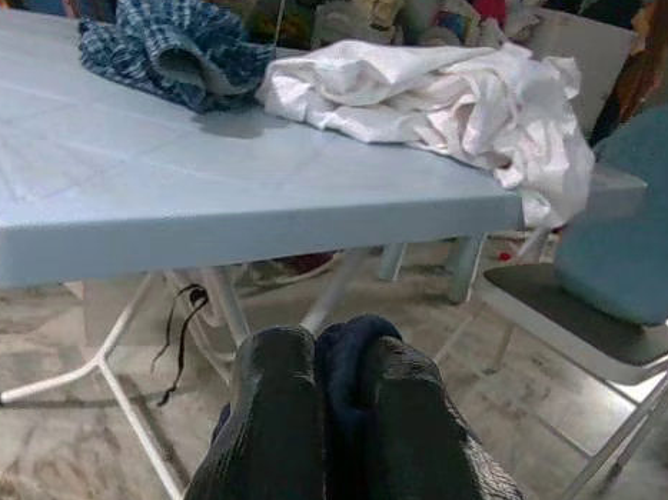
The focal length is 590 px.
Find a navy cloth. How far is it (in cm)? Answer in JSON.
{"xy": [178, 47], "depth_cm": 51.4}
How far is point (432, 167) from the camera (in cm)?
58.4
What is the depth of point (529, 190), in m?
0.587
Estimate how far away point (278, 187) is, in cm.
44.7
